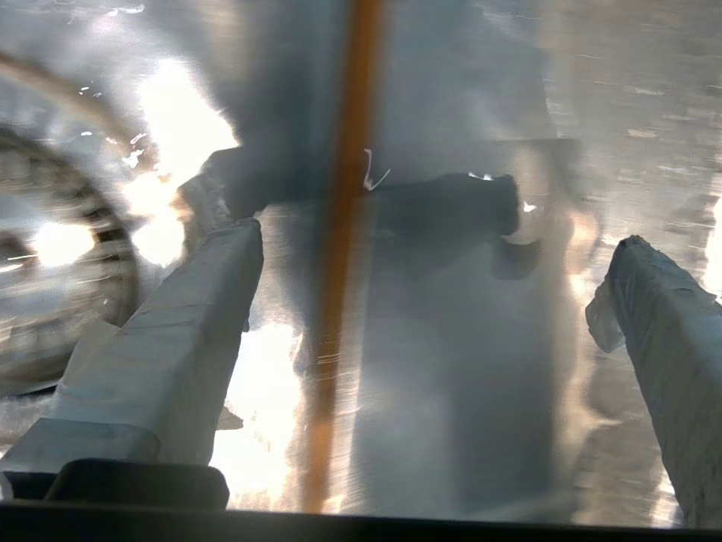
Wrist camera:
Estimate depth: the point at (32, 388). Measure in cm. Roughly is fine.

About 16 centimetres from the camera.

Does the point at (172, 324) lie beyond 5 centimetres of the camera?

yes

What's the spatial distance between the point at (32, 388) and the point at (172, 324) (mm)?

Approximately 102 millimetres.

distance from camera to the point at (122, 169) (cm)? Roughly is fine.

I'd say 15 centimetres.

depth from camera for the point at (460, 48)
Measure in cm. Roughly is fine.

14 centimetres or so.

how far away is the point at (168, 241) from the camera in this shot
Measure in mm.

Roughly 153 millimetres from the viewpoint.

